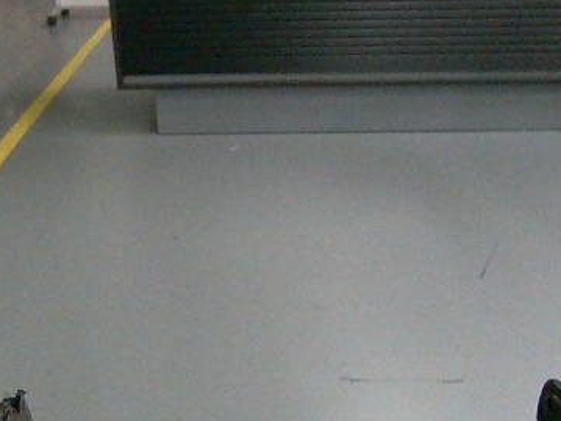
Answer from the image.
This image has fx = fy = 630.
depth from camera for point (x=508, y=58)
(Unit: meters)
About 1.701 meters

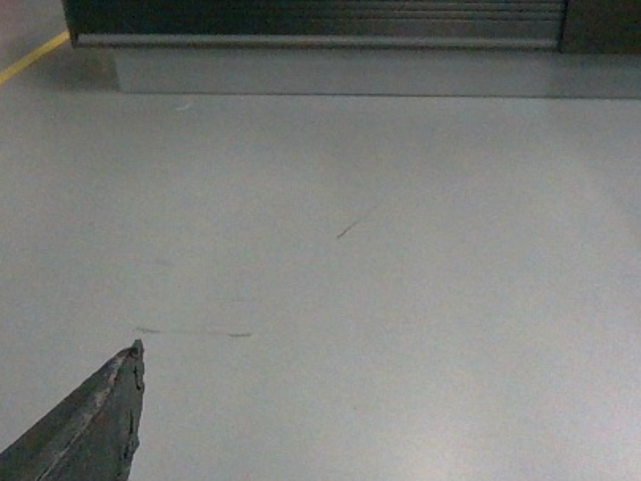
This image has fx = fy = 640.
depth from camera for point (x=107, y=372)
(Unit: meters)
About 0.094 meters

